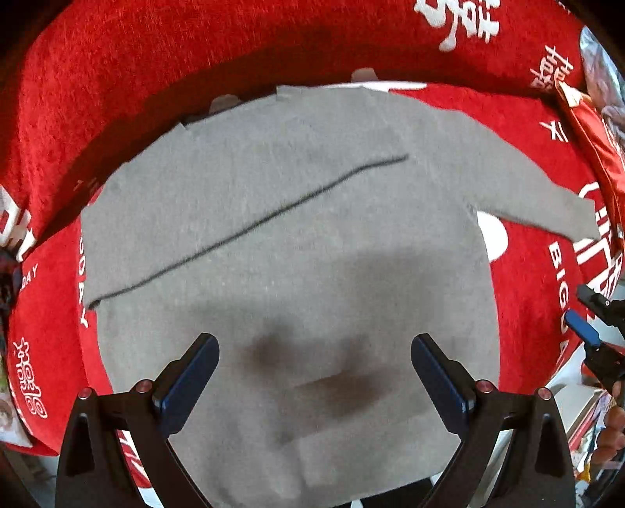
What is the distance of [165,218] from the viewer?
218 mm

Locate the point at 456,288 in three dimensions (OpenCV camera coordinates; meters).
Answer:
(0.129, 0.023, 0.192)

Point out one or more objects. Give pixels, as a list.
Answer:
- red plush cover (545, 146)

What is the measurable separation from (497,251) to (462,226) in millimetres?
52

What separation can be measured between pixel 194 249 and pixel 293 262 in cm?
9.8

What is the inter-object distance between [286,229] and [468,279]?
176 mm

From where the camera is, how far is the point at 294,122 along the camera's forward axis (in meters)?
0.237

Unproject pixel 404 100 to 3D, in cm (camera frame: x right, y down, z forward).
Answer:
(11.8, -21.2, 24.7)

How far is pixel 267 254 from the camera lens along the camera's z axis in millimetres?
209

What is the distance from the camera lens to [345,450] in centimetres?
15.7

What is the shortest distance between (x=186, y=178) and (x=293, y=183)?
0.121 m

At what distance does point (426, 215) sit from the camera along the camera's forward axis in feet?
0.694

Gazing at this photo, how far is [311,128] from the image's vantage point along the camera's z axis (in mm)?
235

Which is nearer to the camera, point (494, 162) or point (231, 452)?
point (231, 452)

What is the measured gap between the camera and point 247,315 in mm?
196

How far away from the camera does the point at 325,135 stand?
0.765ft
